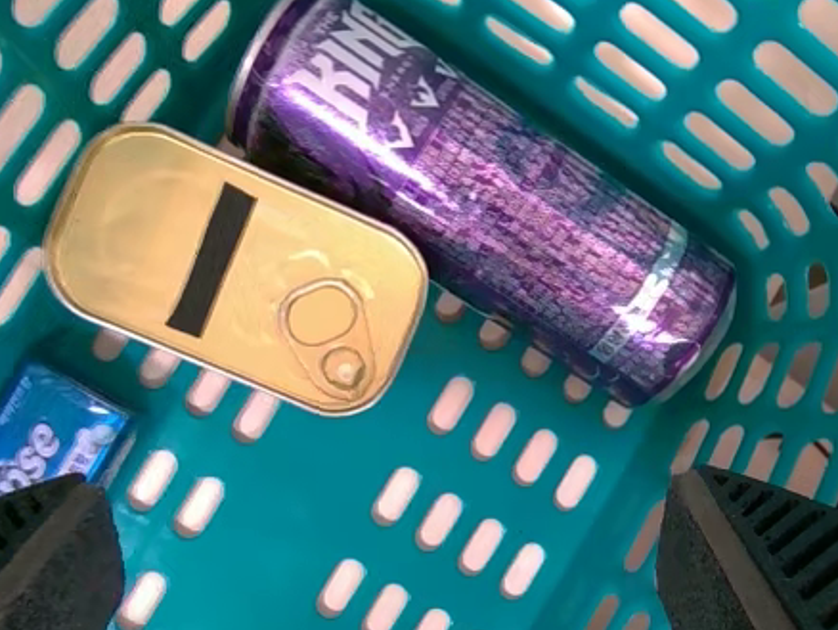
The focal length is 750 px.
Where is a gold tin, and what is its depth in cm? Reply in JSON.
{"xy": [188, 251], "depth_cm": 20.5}
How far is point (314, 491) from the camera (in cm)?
25.8
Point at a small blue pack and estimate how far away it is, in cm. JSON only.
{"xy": [48, 429], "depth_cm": 22.5}
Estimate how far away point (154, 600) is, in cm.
25.1
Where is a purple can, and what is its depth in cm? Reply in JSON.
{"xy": [347, 108], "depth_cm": 20.1}
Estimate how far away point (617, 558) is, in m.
0.247
